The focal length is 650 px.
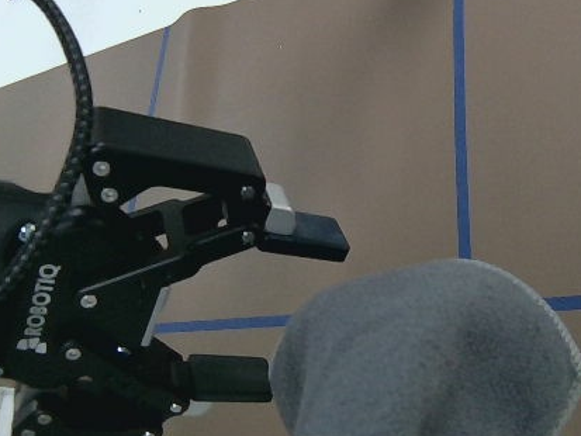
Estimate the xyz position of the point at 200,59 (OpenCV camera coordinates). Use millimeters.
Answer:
(-108, -191, 784)

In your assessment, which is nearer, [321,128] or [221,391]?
[221,391]

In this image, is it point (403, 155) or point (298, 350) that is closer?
point (298, 350)

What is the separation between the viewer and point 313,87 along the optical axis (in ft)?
2.184

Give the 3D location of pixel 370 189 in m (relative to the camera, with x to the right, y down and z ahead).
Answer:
(0.072, -0.026, 0.582)

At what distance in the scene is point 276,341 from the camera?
1.914 feet

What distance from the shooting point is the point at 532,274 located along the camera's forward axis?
0.473 metres

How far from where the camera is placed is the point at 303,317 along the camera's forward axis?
0.646 feet

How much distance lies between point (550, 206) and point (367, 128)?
192mm

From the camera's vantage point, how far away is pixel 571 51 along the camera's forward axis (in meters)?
0.515

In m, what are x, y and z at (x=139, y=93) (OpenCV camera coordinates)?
(-0.189, -0.157, 0.829)

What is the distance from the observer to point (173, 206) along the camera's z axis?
0.268 metres

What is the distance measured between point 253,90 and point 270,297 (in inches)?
9.50

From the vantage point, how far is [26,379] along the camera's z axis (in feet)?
0.846

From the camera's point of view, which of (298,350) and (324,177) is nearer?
(298,350)

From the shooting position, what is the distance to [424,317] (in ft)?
0.550

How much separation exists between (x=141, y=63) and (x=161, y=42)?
3.8cm

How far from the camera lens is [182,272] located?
254mm

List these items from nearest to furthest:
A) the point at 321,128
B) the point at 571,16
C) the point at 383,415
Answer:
the point at 383,415 → the point at 571,16 → the point at 321,128

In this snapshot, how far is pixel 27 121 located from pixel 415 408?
3.015ft

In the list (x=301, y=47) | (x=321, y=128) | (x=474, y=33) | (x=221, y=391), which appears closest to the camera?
(x=221, y=391)

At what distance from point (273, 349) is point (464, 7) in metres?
0.359

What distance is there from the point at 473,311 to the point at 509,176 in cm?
37.1
